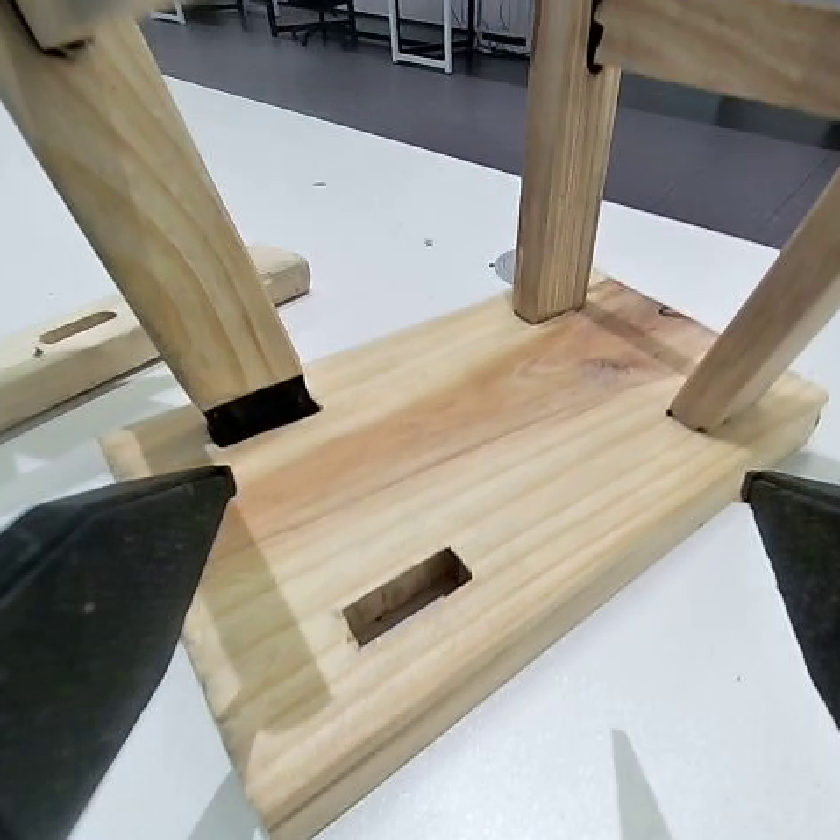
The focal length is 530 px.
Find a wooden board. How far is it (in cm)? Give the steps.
Location: (507, 446)
Edges: (186, 644), (812, 386)
Size in the image = √((812 - 186)² + (644 - 386)²) = 677 px
True size ≈ 23.0 cm
Depth = focal length · true size / size in the image = 530 · 23.0 / 677 = 18.0 cm
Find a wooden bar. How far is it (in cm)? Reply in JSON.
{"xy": [823, 60], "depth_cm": 14.8}
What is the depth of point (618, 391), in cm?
20.9
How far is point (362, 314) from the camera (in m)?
0.288
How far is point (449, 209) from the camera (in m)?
0.396
